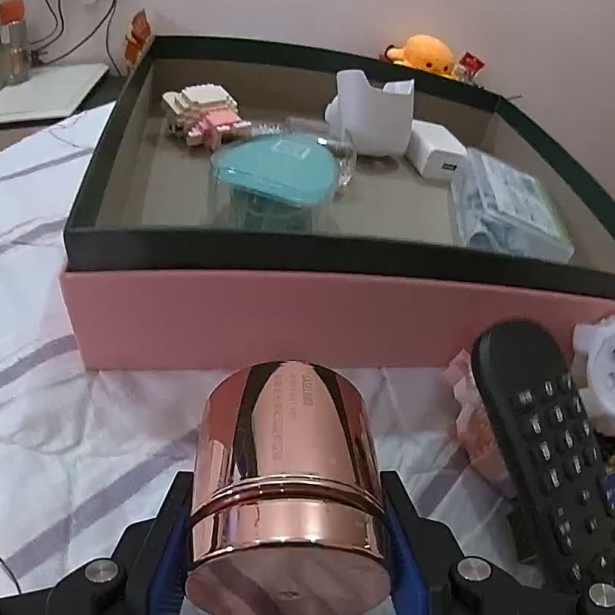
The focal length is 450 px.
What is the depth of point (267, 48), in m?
0.260
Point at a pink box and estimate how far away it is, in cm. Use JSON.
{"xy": [367, 324], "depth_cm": 15.2}
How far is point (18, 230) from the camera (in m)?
0.183
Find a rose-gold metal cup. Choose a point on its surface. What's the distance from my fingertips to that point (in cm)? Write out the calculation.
Where the fingertips would meet: at (282, 485), depth ≈ 13.1 cm
Rose-gold metal cup: at (286, 493), depth ≈ 8.4 cm
Ahead = object depth − fingertip depth = 8.4 − 13.1 = -4.7 cm
Right of the fingertips ≈ 0.1 cm
Down from the fingertips ≈ -1.1 cm
Total distance = √(ahead² + right² + down²) = √((-4.7)² + 0.1² + (-1.1)²) = 4.8 cm
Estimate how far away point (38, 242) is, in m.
0.181
